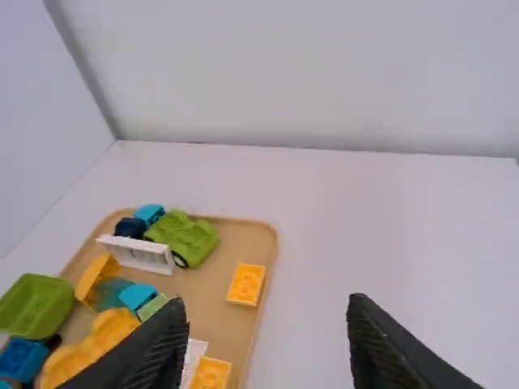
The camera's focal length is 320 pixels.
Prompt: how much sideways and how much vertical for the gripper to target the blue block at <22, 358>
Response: Along its own axes, the gripper should go toward the blue block at <22, 358> by 242mm to the left and 207mm down.

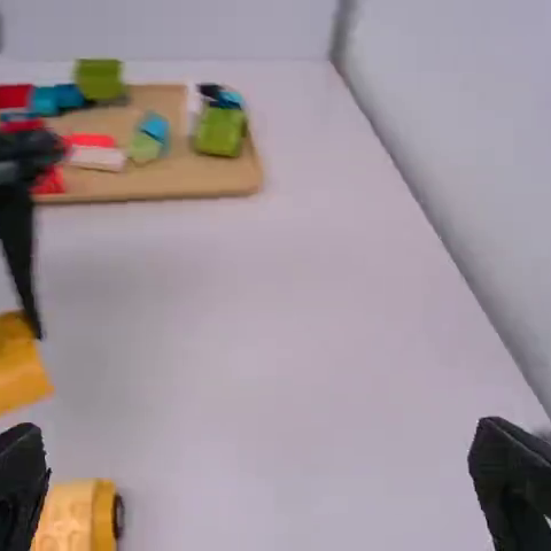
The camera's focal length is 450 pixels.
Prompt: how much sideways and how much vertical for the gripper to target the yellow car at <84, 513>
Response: Along its own axes, the gripper should go toward the yellow car at <84, 513> by 108mm to the left and 177mm down.

